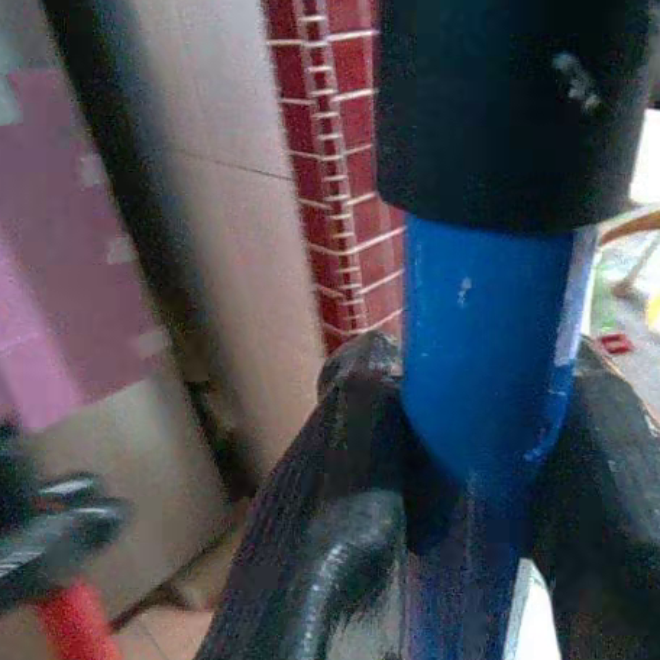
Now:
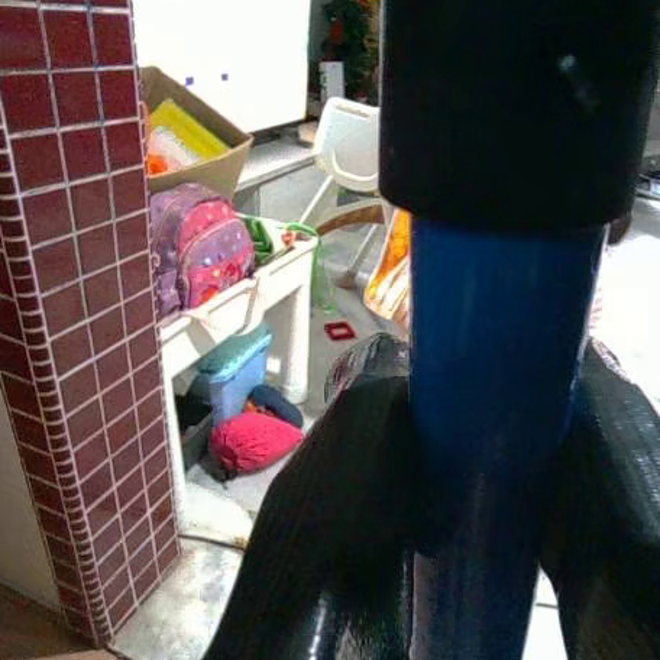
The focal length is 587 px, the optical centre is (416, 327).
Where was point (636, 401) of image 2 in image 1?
on the gripper
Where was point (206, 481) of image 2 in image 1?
hidden
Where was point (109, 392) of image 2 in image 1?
hidden
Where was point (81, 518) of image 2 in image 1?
hidden
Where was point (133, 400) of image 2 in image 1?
hidden
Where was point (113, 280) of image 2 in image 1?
hidden
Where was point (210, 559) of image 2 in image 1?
hidden
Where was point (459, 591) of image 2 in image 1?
on the gripper
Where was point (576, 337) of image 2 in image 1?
on the gripper
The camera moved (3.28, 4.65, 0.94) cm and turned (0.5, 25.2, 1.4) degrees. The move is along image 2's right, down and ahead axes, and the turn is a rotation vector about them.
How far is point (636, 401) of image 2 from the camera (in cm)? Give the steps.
In image 1: it moves with the camera, so can't triangulate
Depth ≈ 7.0 cm
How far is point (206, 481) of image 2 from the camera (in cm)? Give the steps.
In image 1: hidden, so can't triangulate
Depth ≈ 113.8 cm
